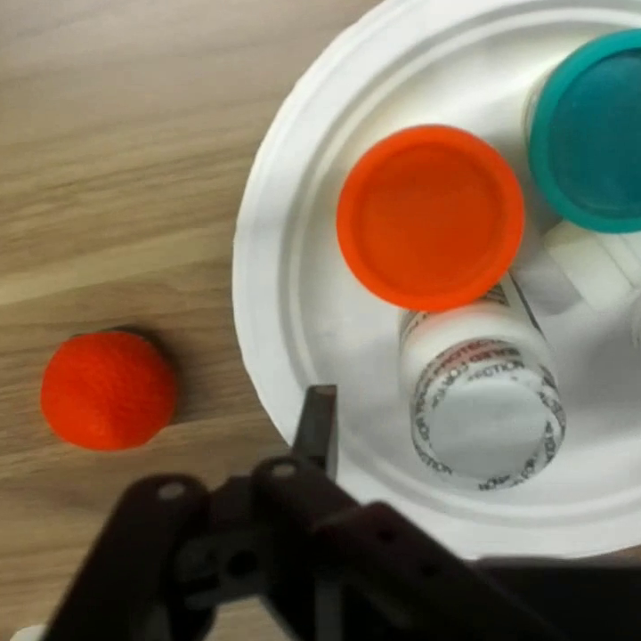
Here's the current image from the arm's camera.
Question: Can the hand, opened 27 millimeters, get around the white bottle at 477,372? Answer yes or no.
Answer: no

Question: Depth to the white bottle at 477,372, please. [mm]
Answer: 162 millimeters

